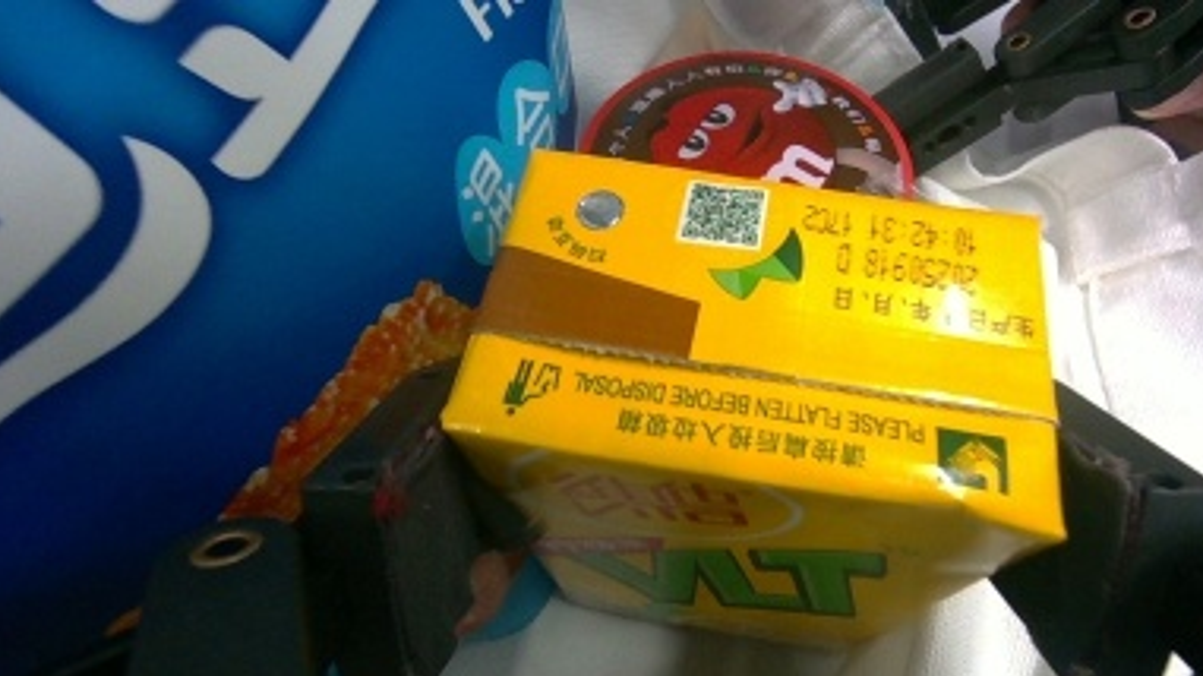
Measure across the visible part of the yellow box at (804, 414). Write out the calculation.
Physical size ~ 5.6 cm
Opposite edges: (463, 367), (1054, 449)
Apparent size = sqrt((1054 - 463)**2 + (449 - 367)**2) = 597 px
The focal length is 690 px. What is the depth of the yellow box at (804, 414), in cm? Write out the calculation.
Depth = focal length * physical size / apparent size = 690 * 5.6 / 597 = 6.5 cm
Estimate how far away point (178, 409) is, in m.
0.062
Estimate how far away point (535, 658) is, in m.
0.160
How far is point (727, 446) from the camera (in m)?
0.063
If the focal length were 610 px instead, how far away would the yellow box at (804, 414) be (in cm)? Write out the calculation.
Depth = focal length * physical size / apparent size = 610 * 5.6 / 597 = 5.7 cm
